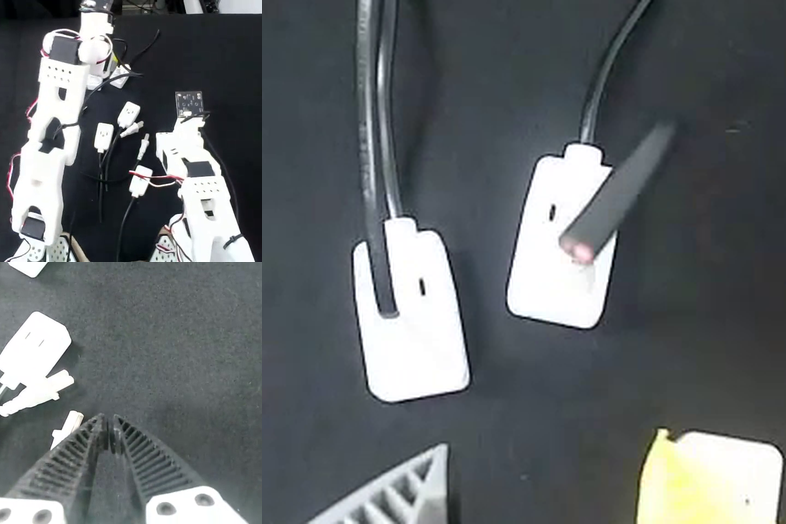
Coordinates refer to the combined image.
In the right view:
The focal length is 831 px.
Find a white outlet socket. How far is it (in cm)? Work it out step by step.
Position in the image: (415, 314)
Edges: (394, 218), (421, 396)
Size in pixels = √((421 - 394)² + (396 - 218)²) = 180 px
Real size ≈ 5.5 cm
Depth = focal length · real size / size in pixels = 831 · 5.5 / 180 = 25.4 cm
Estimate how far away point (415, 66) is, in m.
0.274
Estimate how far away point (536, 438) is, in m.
0.263
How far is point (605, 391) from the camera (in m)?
0.263
